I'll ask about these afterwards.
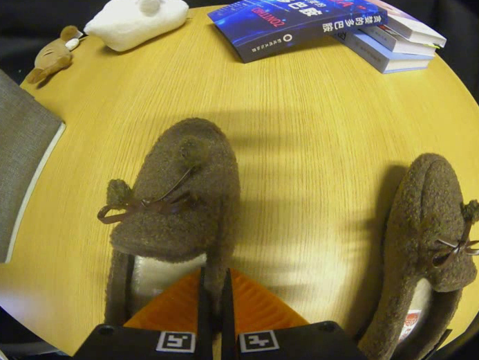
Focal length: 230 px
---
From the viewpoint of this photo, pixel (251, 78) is 26 cm away.
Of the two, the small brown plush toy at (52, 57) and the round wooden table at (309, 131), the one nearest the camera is the round wooden table.
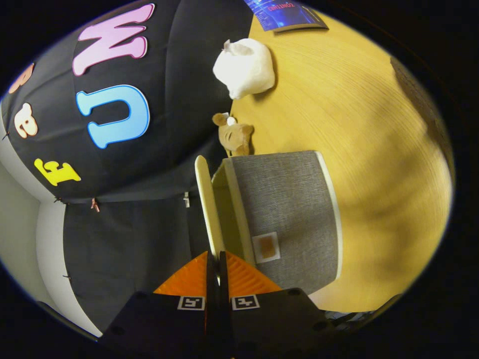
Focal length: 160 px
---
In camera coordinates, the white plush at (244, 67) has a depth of 26 cm.
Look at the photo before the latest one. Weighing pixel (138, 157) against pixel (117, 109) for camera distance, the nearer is pixel (138, 157).
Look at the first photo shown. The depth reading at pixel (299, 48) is 28 cm.
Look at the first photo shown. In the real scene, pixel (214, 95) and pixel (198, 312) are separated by 25 cm, point to point.
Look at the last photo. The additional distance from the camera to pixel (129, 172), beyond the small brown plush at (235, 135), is 28 cm.
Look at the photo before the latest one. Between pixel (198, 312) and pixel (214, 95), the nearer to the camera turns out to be pixel (198, 312).
